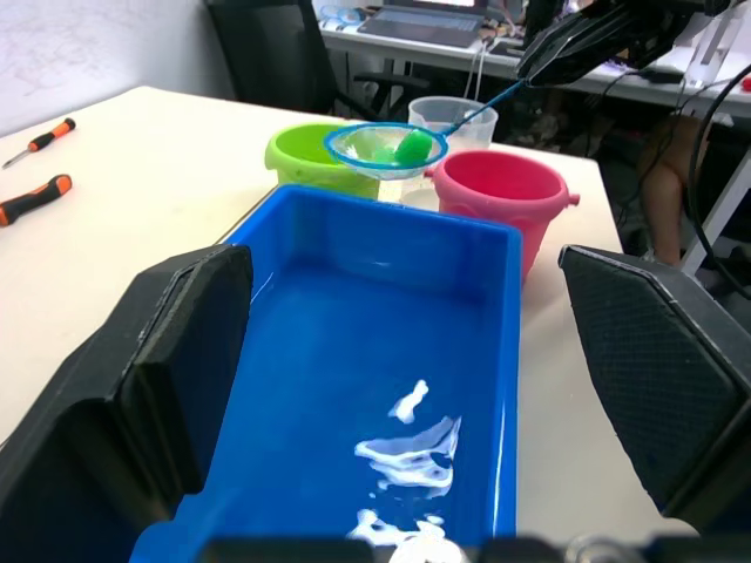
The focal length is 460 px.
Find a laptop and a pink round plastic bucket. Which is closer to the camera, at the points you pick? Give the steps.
Laptop: pixel (450, 22), depth ≈ 137.9 cm
Pink round plastic bucket: pixel (505, 188), depth ≈ 41.7 cm
Depths: 41.7 < 137.9
Answer: pink round plastic bucket
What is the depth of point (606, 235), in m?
0.472
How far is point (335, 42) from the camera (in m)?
1.235
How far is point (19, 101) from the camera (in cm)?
63.7
